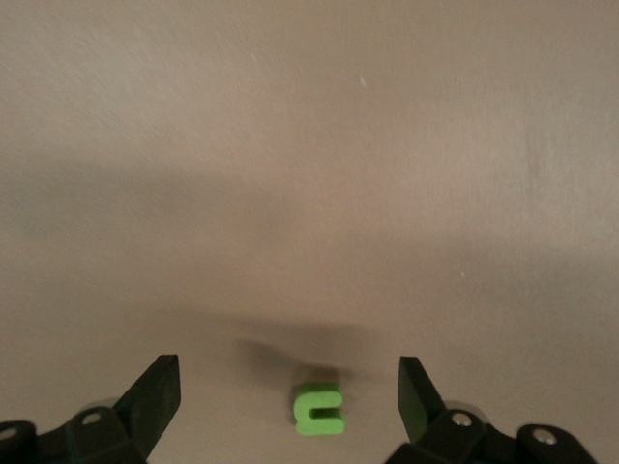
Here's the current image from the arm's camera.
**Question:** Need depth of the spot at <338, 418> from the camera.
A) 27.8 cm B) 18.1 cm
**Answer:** B

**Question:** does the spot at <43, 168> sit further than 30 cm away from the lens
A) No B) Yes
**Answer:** A

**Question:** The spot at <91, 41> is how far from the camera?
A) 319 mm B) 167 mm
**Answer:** B

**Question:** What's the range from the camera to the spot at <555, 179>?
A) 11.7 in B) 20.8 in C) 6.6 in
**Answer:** C

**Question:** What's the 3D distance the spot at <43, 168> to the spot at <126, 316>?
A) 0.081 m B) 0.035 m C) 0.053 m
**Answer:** A

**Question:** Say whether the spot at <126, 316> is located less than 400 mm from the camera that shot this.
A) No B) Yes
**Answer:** B

